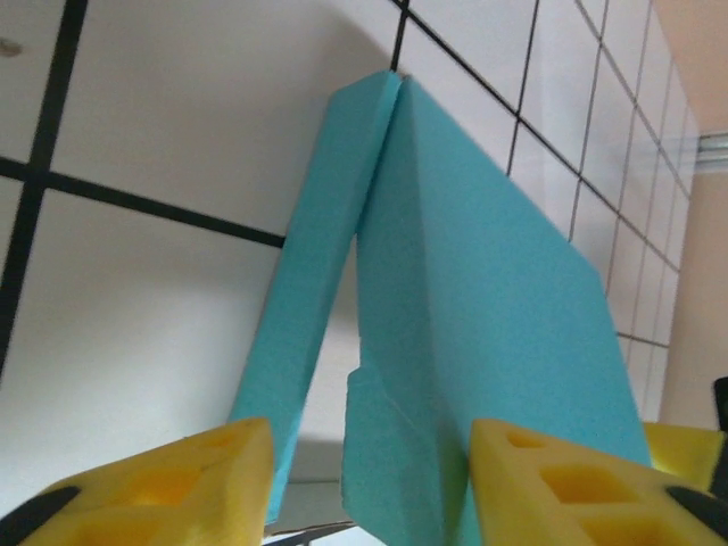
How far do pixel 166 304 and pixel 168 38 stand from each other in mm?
68

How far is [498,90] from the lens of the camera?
0.23 m

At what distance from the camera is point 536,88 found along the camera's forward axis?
10.07 inches

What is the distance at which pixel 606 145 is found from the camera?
0.35 metres

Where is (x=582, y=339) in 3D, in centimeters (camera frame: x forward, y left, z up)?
(18.7, -9.2, -2.7)

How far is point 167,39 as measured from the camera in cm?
11.2

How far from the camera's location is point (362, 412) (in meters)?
0.11

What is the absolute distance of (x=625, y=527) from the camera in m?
0.06

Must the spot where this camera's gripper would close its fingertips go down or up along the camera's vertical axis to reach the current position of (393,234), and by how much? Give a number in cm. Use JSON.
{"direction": "up", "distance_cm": 4.5}

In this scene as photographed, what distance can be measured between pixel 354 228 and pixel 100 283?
0.07 metres

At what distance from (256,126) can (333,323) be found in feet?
0.23

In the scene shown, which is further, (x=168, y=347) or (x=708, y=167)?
(x=708, y=167)

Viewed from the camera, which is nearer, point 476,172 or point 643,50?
point 476,172

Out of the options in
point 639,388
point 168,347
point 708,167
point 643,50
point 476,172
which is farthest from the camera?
point 708,167

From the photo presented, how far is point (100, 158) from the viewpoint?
0.341 feet

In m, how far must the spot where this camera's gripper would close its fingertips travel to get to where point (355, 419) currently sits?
0.02

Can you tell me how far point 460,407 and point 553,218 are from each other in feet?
0.73

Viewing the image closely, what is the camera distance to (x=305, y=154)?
0.477ft

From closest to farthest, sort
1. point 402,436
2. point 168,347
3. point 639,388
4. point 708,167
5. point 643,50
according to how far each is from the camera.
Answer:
1. point 402,436
2. point 168,347
3. point 643,50
4. point 639,388
5. point 708,167

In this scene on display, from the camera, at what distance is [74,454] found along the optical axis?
105 mm

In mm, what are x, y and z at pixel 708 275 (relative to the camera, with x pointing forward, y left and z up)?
(604, -470, 0)

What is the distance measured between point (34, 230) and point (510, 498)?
10.7 centimetres

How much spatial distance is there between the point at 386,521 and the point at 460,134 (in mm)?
114

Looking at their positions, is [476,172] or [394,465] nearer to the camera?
[394,465]

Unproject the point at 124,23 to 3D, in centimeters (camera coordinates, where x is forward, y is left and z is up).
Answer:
(10.5, 5.6, 5.9)

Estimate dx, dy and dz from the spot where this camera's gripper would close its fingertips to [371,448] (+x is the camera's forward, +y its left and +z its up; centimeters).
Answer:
(1.2, -0.1, -0.7)

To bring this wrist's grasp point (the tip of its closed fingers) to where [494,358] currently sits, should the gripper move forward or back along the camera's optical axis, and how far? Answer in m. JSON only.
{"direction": "forward", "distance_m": 0.028}
